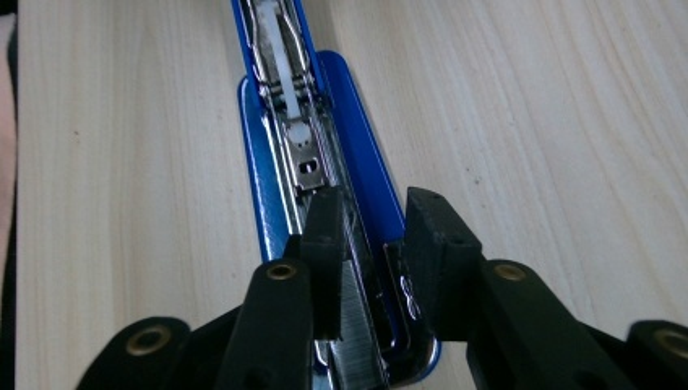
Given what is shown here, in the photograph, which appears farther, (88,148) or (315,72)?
(88,148)

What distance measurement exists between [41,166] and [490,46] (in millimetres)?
211

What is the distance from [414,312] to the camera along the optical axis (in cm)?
11.2

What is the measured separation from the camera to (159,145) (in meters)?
0.158

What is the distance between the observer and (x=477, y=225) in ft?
0.452

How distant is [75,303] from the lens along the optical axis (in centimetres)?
14.7

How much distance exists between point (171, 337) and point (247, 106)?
0.345 feet

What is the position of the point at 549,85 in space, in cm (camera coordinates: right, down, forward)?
(8.7, -4.6, 14.8)

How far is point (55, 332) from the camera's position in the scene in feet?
0.475

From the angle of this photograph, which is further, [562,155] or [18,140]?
[18,140]

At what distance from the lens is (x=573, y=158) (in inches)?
5.52

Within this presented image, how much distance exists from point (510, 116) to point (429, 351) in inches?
3.89

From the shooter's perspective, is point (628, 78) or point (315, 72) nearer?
point (315, 72)

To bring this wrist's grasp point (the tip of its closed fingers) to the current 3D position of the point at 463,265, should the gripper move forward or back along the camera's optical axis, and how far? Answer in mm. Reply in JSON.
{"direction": "back", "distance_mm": 39}

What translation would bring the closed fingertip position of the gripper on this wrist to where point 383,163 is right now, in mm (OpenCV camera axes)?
(7, -19, 26)

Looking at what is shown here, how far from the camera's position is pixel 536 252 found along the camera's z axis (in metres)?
0.133

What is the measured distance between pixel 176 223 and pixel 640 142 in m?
0.192

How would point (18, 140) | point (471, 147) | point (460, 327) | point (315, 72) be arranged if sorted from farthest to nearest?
point (18, 140) > point (471, 147) > point (315, 72) > point (460, 327)

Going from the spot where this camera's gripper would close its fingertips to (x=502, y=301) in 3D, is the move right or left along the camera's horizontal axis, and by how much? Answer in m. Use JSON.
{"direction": "right", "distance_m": 0.019}

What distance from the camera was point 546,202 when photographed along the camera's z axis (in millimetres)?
137

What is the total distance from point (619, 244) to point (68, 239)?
225mm

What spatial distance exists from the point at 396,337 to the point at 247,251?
7.0 centimetres

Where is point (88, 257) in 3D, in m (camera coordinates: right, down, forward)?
(-0.109, 0.027, 0.150)

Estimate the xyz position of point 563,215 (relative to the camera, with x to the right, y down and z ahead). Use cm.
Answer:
(8.5, 0.8, 13.6)

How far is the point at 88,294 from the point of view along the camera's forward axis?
0.482 ft

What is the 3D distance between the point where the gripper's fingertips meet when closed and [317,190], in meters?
0.024

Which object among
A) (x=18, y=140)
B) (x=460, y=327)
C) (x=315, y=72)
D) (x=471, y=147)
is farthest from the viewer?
(x=18, y=140)
